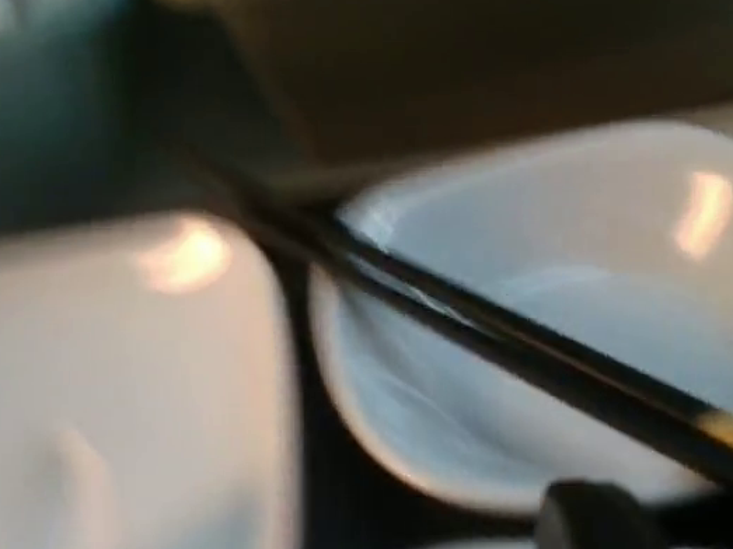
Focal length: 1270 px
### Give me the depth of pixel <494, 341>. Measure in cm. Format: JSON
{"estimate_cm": 31.9}

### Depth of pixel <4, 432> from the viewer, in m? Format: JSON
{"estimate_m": 0.363}

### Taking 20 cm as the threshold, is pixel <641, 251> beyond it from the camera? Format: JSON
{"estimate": true}

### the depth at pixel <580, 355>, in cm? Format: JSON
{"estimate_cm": 30.3}

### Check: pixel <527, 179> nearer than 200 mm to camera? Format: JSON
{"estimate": false}

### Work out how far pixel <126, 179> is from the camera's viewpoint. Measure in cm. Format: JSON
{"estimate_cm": 46.1}

